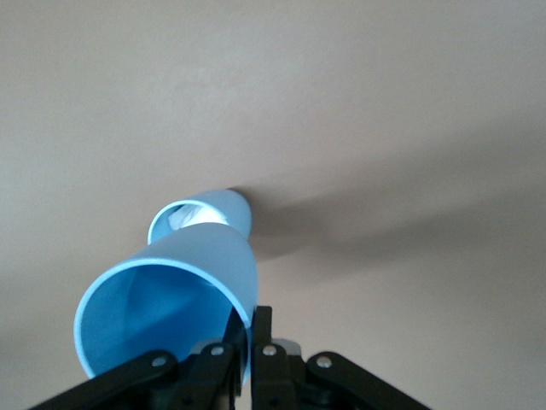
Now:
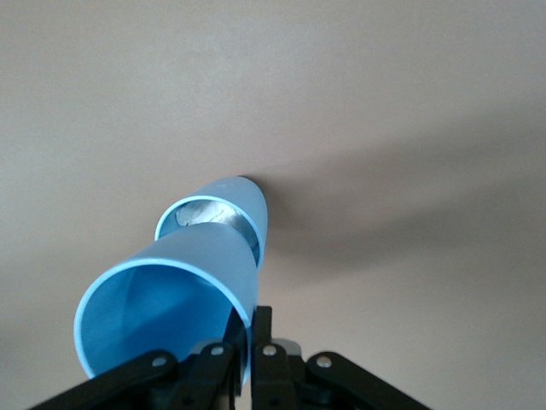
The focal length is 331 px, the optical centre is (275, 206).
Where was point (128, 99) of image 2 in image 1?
[129, 122]
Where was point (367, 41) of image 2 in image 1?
[339, 75]
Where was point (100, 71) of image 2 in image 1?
[104, 98]
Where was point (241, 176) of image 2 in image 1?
[229, 188]
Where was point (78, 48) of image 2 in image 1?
[86, 77]
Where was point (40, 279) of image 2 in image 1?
[44, 285]
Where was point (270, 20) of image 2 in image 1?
[254, 56]
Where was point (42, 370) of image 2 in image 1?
[42, 371]
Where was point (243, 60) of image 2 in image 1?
[231, 90]
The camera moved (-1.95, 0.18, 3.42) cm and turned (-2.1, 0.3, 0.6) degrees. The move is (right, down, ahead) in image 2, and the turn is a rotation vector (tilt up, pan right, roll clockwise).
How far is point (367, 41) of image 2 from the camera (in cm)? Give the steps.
Match in image 1: (339, 75)
Lens distortion: small
Corrected for the turn = (339, 75) rotated by (2.1, -0.3, -0.6) degrees = (337, 60)
Disparity in x = 337 - 367 = -30 px
Pixels from centre = 337 - 275 = 62 px
Depth = (focal length * move right - pixels from centre * move ahead) / disparity = (331 * (-1.95) - 62 * 3.42) / (-30) = (-645.45 - 212.04) / (-30) = -857.49 / (-30) = 28.6 cm
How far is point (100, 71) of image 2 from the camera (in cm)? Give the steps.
Match in image 1: (104, 98)
Lens distortion: small
Corrected for the turn = (104, 98) rotated by (2.1, -0.3, -0.6) degrees = (98, 86)
Disparity in y = 86 - 71 = 15 px
Pixels from centre = 86 - 206 = -120 px
Depth = (focal length * move down - pixels from centre * move ahead) / disparity = (331 * 0.18 - (-120) * 3.42) / 15 = (59.58 - (-410.4)) / 15 = 469.98 / 15 = 31.3 cm
